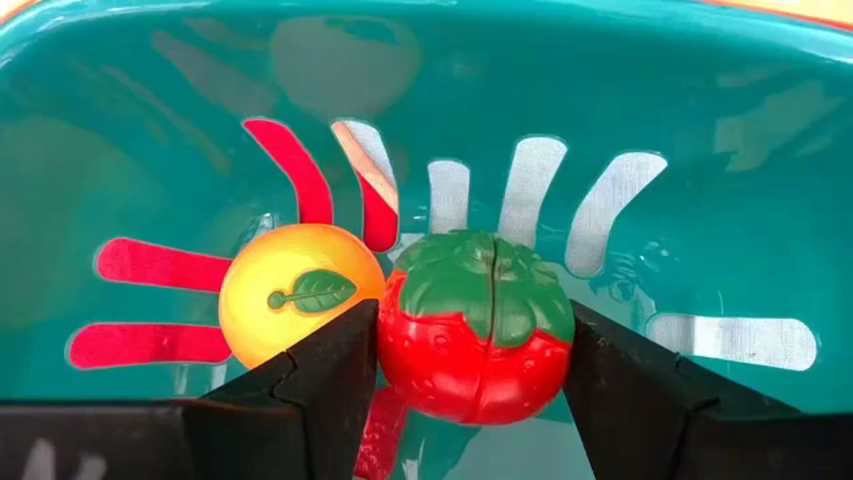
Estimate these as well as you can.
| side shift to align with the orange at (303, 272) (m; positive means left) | 0.05 |
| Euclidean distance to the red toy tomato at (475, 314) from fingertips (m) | 0.03 |
